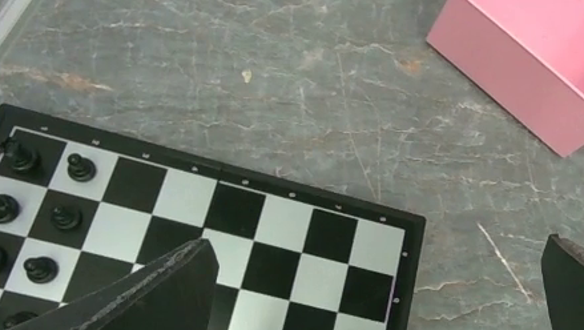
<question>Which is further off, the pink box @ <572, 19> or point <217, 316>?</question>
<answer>the pink box @ <572, 19></answer>
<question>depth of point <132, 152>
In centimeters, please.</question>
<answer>39.0 centimetres</answer>
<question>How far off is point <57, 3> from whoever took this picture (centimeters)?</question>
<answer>43.9 centimetres</answer>
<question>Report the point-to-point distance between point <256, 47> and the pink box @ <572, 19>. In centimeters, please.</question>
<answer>27.7 centimetres</answer>
